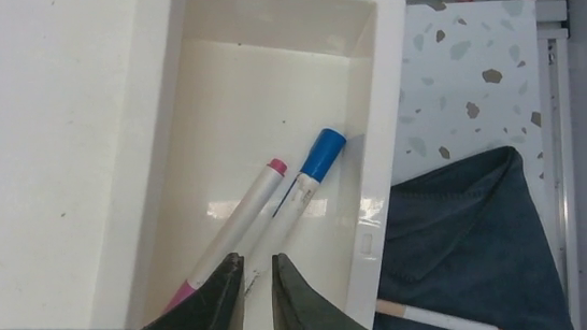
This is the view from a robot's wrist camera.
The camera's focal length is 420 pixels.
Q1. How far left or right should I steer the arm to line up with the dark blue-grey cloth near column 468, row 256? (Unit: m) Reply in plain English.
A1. The lateral offset of the dark blue-grey cloth from the gripper fingertips is 0.194 metres to the right.

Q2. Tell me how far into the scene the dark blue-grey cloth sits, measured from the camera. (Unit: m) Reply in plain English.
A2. The estimated depth of the dark blue-grey cloth from the camera is 0.390 metres.

